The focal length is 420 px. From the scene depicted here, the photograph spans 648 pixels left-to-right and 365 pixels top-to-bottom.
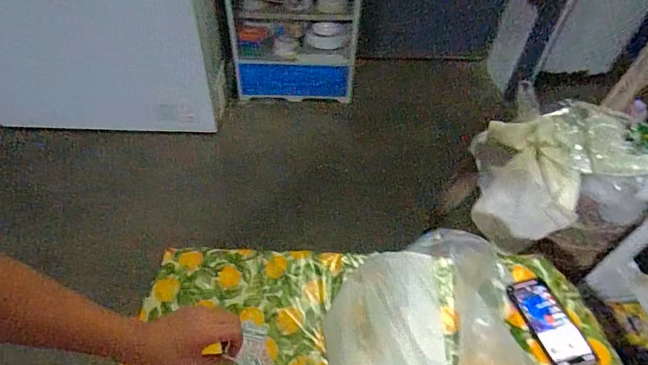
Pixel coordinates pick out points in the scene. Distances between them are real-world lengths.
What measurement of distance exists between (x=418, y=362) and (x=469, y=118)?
1415mm

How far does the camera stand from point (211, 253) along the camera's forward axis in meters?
0.822

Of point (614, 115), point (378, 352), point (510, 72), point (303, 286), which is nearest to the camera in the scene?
point (378, 352)

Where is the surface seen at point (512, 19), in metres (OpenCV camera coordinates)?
(0.945, -0.826, 2.131)

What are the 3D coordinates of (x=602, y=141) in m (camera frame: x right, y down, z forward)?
(0.641, -0.095, 0.996)

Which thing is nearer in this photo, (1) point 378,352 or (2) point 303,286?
(1) point 378,352

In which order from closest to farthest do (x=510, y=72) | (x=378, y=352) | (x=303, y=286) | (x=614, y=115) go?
(x=378, y=352)
(x=303, y=286)
(x=614, y=115)
(x=510, y=72)

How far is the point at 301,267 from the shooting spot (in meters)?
0.814

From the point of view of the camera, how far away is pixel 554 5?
6.604ft

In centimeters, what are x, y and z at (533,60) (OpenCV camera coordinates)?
(111.3, -65.0, 226.3)

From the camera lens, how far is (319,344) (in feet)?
2.388

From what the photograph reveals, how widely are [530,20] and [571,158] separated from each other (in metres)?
1.454

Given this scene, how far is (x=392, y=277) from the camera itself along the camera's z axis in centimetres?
77.6

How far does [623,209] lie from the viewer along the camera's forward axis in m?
1.004

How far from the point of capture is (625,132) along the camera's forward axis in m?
0.999

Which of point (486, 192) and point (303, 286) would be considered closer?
point (303, 286)

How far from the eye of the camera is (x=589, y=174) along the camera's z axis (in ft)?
3.246

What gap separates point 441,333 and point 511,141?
2.004 ft

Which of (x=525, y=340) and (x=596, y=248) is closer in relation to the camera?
(x=525, y=340)

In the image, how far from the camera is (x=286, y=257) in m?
0.828

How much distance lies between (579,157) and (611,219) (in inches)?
6.66

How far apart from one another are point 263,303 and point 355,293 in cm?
17.1

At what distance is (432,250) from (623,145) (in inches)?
21.04
